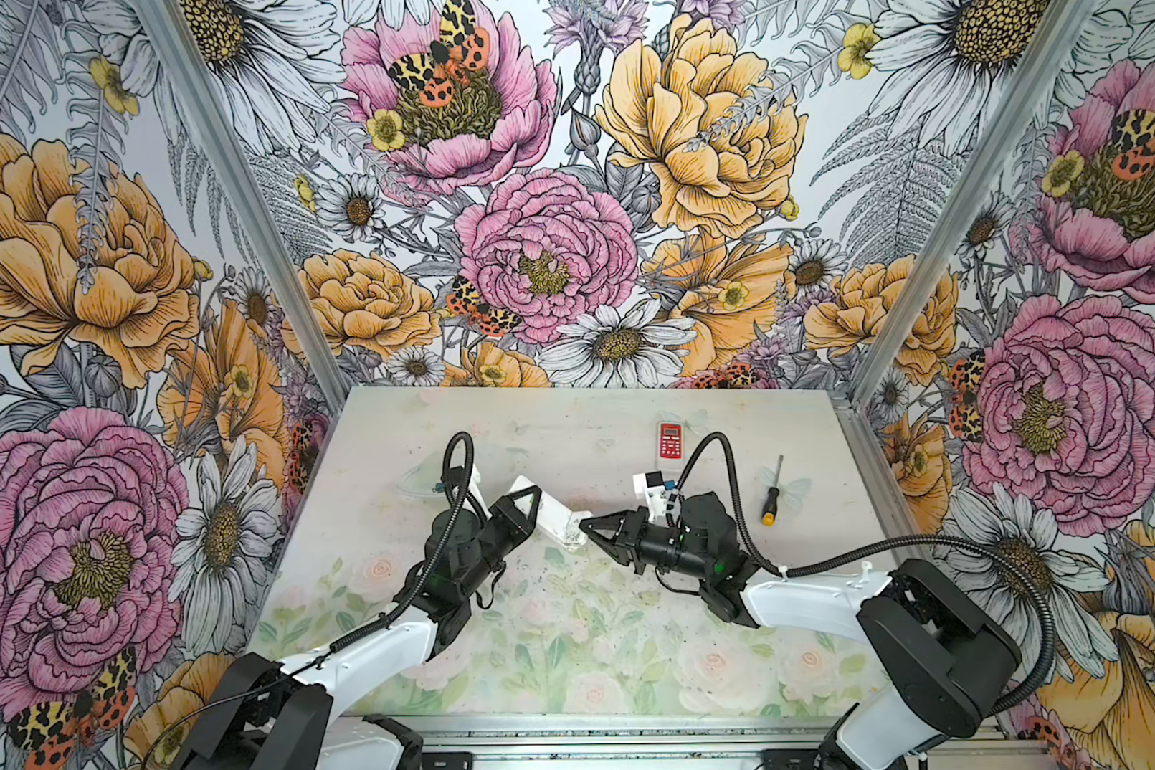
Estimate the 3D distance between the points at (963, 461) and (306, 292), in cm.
125.4
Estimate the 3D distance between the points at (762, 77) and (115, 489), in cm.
103.7
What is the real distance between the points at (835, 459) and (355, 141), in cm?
108.5
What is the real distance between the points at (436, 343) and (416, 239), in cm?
23.9
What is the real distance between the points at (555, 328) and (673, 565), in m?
0.59
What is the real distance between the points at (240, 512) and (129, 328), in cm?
34.9
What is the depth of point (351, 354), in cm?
119.2
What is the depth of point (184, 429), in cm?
78.4
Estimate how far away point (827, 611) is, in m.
0.55
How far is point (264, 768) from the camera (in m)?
0.42
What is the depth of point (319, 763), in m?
0.46
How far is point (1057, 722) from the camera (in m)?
0.77
